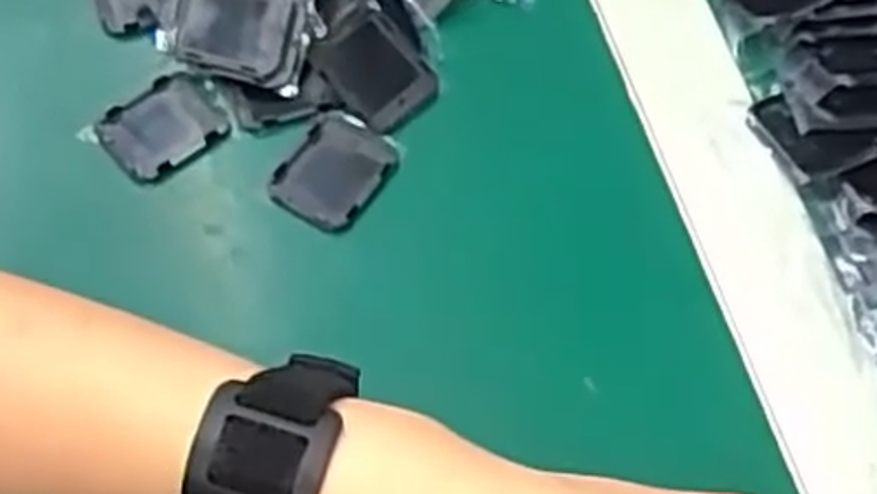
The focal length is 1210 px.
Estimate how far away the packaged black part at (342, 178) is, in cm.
41.4
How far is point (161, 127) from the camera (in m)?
0.418
